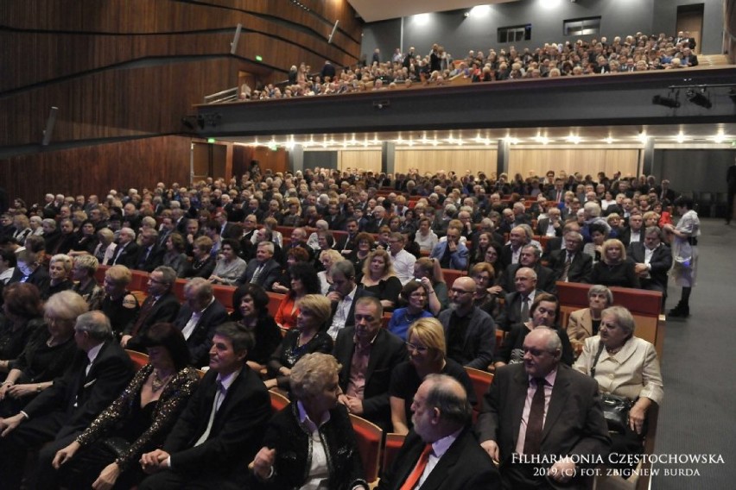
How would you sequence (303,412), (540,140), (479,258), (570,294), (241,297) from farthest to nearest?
1. (540,140)
2. (479,258)
3. (570,294)
4. (241,297)
5. (303,412)

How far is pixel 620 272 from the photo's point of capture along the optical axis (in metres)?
4.17

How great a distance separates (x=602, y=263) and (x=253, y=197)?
539 centimetres

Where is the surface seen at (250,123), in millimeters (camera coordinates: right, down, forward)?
(-2676, -2755, 12359)

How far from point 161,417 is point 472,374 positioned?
55.0 inches

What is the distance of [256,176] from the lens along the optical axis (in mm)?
12812

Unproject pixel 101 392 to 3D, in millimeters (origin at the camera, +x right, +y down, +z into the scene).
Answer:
(-1243, 687, 2541)

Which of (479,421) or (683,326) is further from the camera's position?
(683,326)

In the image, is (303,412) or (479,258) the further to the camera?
(479,258)

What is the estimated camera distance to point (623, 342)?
256cm

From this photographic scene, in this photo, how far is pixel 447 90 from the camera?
993cm

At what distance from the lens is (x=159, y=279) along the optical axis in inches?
139

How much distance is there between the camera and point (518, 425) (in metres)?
2.07

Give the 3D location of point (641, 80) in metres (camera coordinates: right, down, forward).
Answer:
(4.19, -2.52, 8.34)

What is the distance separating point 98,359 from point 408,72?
34.6 feet

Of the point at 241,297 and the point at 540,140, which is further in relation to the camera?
the point at 540,140

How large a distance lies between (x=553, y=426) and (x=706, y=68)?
7.70 m

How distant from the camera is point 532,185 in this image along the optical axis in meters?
9.77

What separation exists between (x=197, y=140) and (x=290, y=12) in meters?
5.05

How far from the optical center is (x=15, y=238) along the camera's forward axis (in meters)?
6.45

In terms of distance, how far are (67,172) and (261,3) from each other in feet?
22.9

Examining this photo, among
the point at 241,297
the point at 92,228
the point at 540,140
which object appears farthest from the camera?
the point at 540,140

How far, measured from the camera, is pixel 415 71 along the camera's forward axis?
1166cm
